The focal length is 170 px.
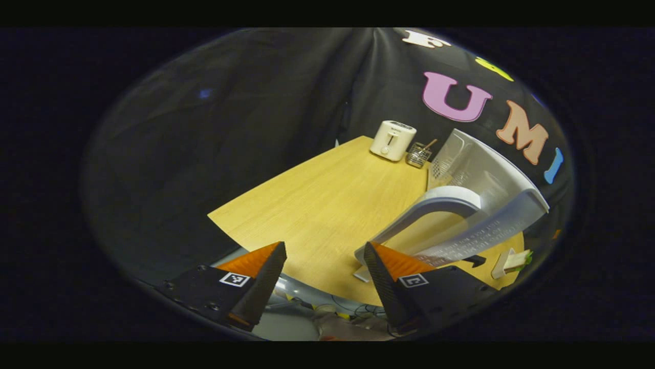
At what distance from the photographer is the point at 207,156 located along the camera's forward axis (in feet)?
1.161

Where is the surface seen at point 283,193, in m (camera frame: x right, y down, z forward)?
(-0.089, 0.016, 0.322)

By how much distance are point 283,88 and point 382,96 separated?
482 millimetres

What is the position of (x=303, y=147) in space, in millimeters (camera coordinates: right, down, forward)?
(-111, -208, 725)

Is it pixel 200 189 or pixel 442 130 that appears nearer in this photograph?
pixel 200 189

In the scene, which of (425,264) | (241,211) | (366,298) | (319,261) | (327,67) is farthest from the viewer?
(327,67)

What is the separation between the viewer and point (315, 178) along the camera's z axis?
390 mm

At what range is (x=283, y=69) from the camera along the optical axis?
357 millimetres

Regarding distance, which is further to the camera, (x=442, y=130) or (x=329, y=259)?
(x=442, y=130)

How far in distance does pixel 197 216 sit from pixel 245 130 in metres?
0.364

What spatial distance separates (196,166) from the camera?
1.112 ft

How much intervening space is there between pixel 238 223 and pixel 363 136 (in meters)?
0.727

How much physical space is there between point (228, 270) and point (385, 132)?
589 mm

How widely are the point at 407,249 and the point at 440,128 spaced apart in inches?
28.91

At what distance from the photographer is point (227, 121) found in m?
0.347

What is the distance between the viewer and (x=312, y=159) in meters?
0.466

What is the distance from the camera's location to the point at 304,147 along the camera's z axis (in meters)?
0.731

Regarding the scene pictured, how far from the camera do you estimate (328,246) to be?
243 millimetres

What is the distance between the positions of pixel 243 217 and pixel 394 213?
1.011ft

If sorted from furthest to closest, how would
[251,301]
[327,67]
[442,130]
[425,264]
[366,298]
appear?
[442,130] > [327,67] > [366,298] > [425,264] > [251,301]

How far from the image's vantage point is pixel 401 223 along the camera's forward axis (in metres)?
0.113

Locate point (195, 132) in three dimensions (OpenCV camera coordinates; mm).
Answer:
(-328, -154, 284)

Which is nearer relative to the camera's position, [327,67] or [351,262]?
[351,262]
